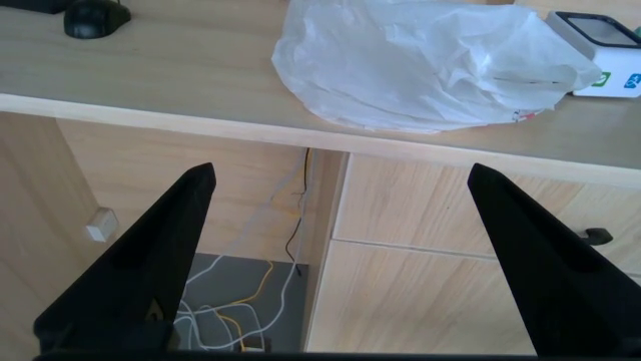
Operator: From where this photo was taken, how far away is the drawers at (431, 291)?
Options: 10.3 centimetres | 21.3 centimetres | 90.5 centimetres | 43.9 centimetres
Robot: 43.9 centimetres
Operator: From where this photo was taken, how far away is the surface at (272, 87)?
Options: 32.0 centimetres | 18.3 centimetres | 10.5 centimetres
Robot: 32.0 centimetres
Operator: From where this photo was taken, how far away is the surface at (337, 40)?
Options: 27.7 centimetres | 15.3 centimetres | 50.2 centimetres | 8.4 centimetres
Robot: 27.7 centimetres
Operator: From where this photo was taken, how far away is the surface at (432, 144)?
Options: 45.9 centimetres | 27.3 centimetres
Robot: 27.3 centimetres
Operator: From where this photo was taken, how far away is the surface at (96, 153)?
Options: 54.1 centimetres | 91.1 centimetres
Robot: 91.1 centimetres
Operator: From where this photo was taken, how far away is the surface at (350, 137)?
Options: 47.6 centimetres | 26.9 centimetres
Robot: 26.9 centimetres
